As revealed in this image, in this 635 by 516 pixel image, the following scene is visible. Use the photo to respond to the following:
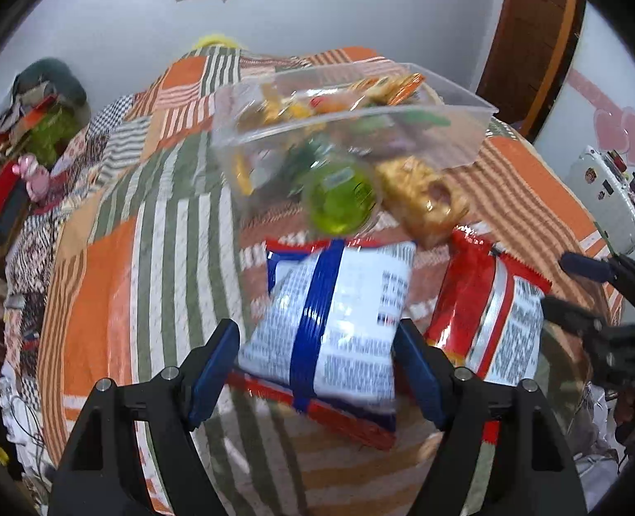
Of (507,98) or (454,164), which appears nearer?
(454,164)

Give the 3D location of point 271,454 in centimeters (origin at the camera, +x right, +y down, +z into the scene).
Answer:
(-2.7, 11.5, 11.3)

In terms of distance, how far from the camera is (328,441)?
0.112 m

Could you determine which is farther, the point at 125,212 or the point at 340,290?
the point at 125,212

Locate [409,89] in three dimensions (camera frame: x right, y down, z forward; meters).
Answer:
(0.086, -0.158, 0.187)

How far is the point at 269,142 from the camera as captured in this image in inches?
5.91

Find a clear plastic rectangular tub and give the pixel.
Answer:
(461, 101)

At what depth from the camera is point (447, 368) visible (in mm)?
73

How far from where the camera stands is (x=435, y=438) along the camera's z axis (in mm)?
98

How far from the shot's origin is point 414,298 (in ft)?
0.481

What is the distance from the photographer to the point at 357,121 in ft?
0.513

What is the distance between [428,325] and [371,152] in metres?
0.135

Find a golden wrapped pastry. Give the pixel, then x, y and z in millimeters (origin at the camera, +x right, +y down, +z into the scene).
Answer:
(424, 198), at (73, -41, 158)

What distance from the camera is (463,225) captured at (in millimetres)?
178

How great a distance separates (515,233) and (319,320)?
19.1 cm

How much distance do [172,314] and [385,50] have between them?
6.414 feet

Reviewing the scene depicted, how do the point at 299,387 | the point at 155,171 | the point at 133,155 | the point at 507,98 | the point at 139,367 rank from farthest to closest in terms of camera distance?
the point at 507,98 → the point at 133,155 → the point at 155,171 → the point at 139,367 → the point at 299,387

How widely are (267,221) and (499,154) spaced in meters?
0.295

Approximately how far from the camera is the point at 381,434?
9.1 cm
